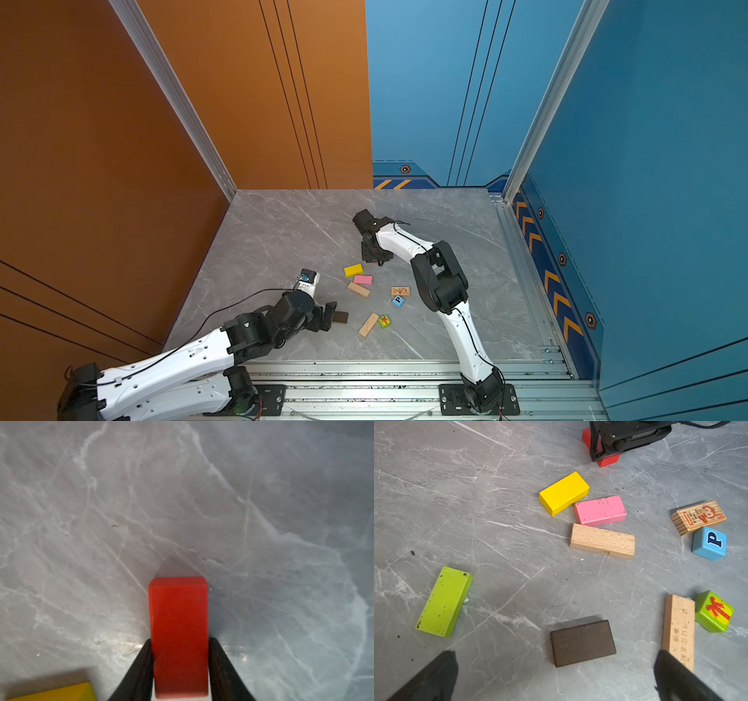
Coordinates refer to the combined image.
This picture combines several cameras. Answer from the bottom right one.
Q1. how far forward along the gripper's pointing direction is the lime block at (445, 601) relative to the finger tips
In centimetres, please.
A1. Around 9.9 centimetres forward.

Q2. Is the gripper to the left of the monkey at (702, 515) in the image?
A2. Yep.

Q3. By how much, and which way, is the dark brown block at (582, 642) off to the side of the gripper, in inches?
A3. 1.1 inches right to line up with the dark brown block at (582, 642).

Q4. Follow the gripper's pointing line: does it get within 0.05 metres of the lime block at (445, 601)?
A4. Nope.

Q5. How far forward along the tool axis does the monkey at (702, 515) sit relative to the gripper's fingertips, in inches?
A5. 7.4 inches from the fingertips.

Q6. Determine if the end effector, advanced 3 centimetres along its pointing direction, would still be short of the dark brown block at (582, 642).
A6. Yep.

